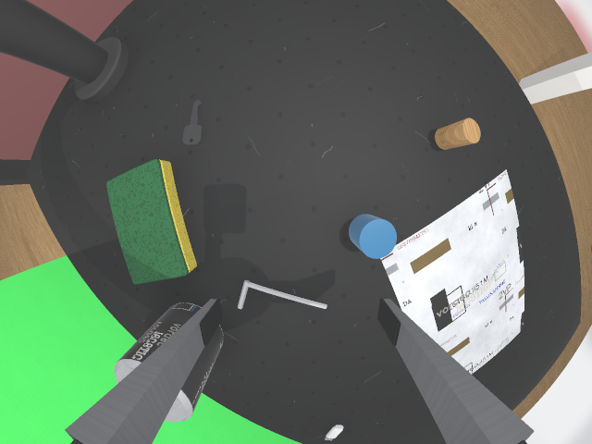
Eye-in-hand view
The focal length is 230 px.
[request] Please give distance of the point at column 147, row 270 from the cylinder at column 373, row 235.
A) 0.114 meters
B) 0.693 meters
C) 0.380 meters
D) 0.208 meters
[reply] D
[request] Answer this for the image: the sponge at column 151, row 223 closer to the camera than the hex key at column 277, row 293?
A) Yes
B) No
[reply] A
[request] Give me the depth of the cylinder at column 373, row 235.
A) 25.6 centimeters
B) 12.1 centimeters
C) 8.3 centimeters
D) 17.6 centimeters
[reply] D
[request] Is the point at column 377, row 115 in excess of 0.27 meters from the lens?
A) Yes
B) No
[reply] B
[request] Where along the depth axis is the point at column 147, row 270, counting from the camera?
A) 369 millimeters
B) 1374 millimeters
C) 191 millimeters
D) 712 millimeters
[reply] C
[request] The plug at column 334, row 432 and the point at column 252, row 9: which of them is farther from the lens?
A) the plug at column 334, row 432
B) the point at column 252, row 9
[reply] A
